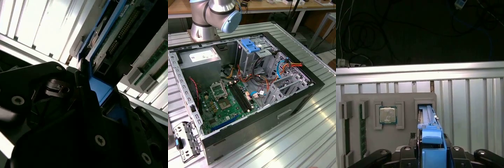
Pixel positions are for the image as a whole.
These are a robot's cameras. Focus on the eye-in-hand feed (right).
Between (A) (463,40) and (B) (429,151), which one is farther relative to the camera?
(A) (463,40)

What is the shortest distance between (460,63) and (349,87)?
0.249 meters

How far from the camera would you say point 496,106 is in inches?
12.21

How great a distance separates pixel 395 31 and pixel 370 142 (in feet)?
3.238

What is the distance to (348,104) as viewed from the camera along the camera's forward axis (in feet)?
0.929

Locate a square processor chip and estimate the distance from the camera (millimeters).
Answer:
(387, 114), 287 millimeters

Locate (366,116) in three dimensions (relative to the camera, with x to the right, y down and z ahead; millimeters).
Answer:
(-111, 68, 290)

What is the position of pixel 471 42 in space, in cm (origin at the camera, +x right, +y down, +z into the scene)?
(42.6, -34.3, 112.8)

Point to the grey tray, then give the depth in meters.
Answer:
[404, 99], 0.298 meters

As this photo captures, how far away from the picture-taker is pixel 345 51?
3.704 ft

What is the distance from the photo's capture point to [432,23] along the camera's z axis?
111.3 centimetres

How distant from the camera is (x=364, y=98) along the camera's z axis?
0.974 ft

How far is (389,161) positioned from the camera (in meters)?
0.098

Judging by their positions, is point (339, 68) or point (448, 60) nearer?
point (339, 68)

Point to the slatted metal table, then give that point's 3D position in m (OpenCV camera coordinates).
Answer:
[484,105], at (0.147, 0.049, 0.310)

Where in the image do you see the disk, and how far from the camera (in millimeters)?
[428, 119], 174 millimeters

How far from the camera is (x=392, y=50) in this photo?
3.674 feet

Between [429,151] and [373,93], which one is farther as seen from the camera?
[373,93]

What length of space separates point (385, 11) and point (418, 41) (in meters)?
0.354

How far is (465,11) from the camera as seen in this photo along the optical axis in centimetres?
111.6

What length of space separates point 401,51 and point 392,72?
2.796 feet
